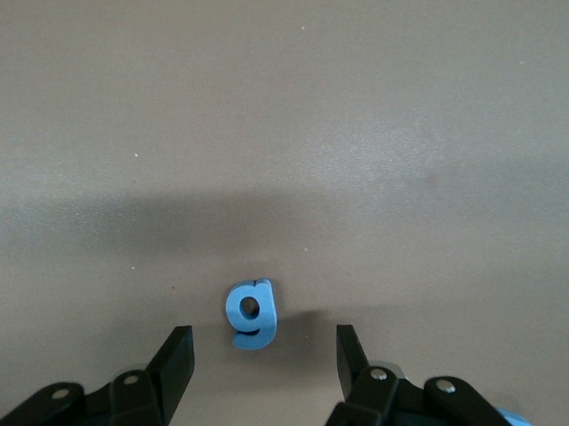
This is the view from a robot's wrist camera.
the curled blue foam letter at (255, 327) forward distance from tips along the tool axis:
0.3 in.
